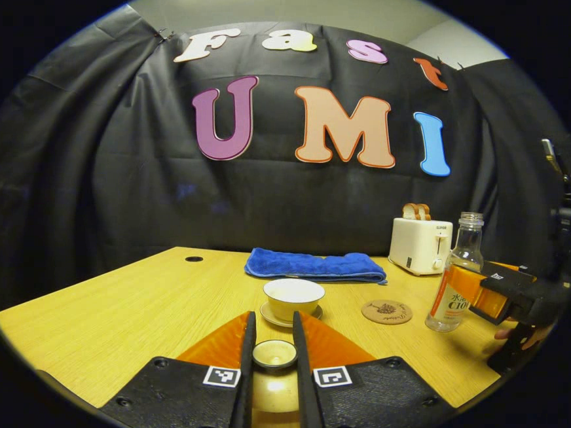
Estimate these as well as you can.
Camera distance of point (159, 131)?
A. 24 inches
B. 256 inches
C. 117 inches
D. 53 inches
A.
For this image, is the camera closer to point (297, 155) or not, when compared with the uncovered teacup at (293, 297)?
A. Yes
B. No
B.
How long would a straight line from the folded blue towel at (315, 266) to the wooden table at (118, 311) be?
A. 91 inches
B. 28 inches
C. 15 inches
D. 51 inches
C.
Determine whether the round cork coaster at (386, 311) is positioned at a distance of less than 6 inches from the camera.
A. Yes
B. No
B.
